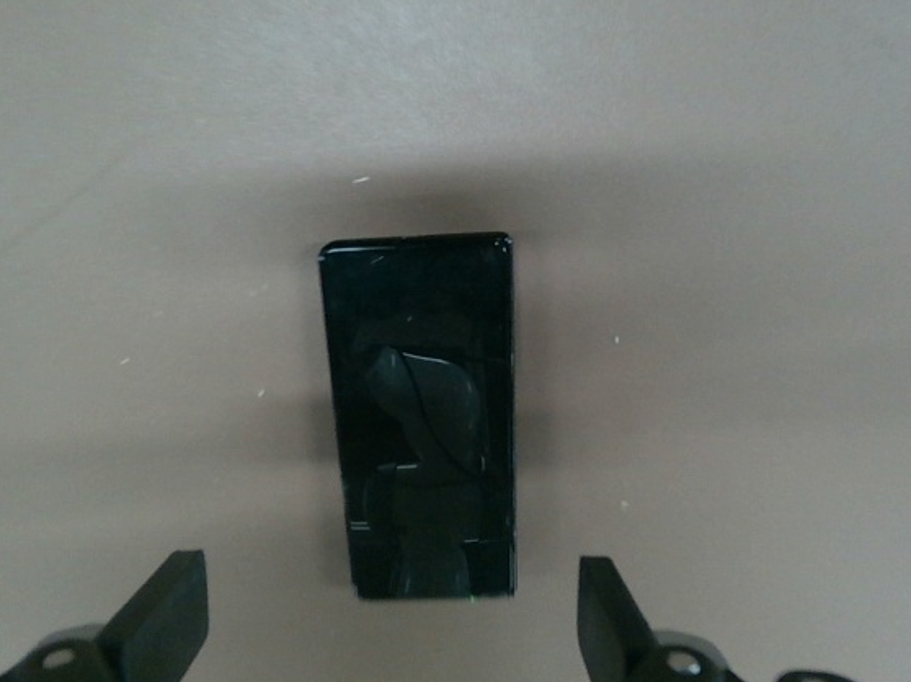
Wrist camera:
How wide is the black phone where the fingers would close on it, in centimetres? Digits only.
=> 7
Along the viewing direction, how far away is the black phone, in centimetres? Digits only.
=> 23
